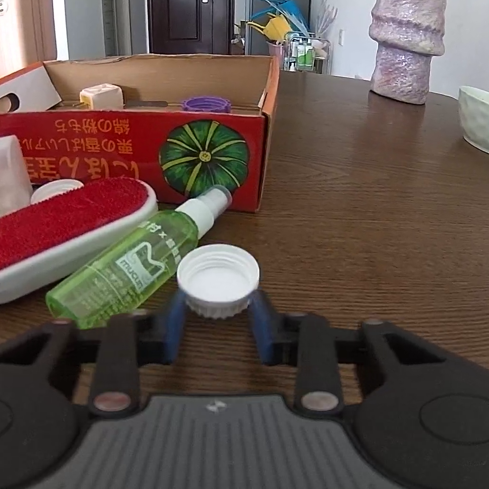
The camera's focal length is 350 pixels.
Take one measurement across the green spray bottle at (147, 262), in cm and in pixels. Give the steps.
True size ≈ 2.9 cm
Edges: (128, 235), (162, 283)
Apparent size = √((162 − 128)² + (283 − 235)²) = 59 px
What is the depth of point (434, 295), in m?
0.17
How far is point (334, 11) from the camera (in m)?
1.76
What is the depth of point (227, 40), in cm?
431.5
